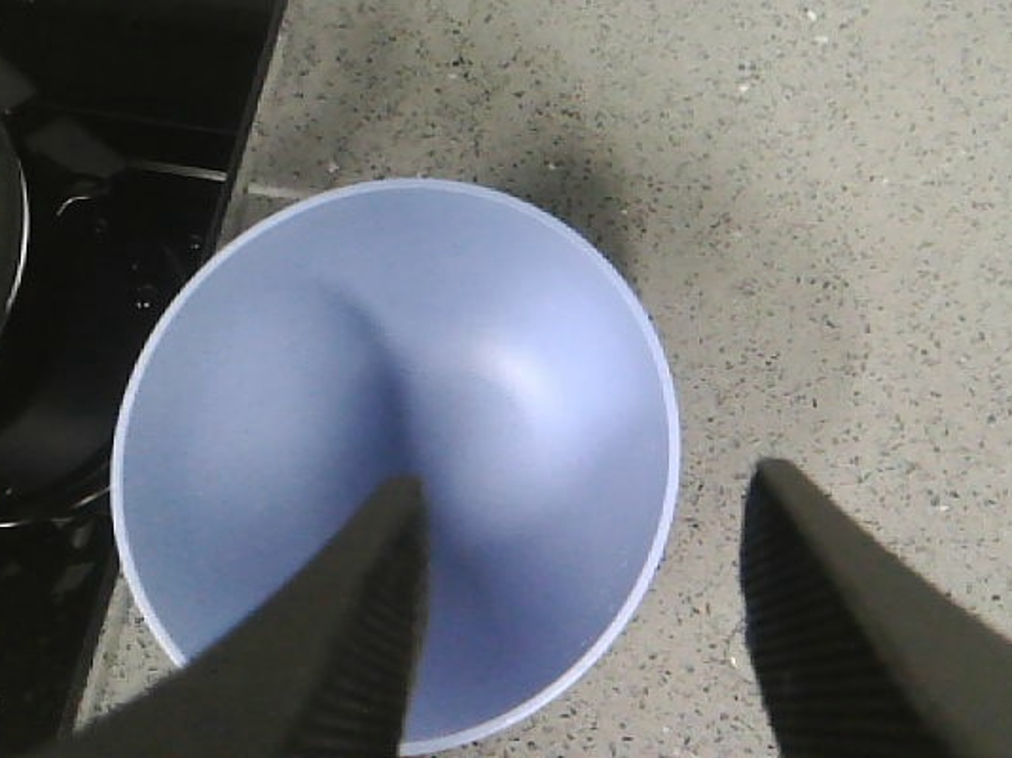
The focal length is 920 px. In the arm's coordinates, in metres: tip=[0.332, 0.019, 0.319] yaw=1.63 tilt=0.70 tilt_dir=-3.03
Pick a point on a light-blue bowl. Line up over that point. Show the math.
Light-blue bowl: pixel (427, 330)
Going straight down, the gripper lands at: (619, 574)
Offset right in the image ≈ -0.062 m
Offset up in the image ≈ 0.082 m
Image right, in the arm's axes = (cos(yaw), sin(yaw)) = (cos(1.63), sin(1.63)) = (-0.059, 0.998)
Image up, in the arm's axes = (-sin(yaw), cos(yaw)) = (-0.998, -0.059)
Move = offset right × image right + offset up × image up = -0.062 × (-0.059, 0.998) + 0.082 × (-0.998, -0.059) = (-0.078, -0.067) m
Goal = tip + move = (0.332, 0.019) + (-0.078, -0.067) = (0.254, -0.048) m
Distance to move = √((-0.078)² + (-0.067)²) = 0.103 m
Lined up before moving (within 0.02 m)? 0.103 ≥ 0.02, so no
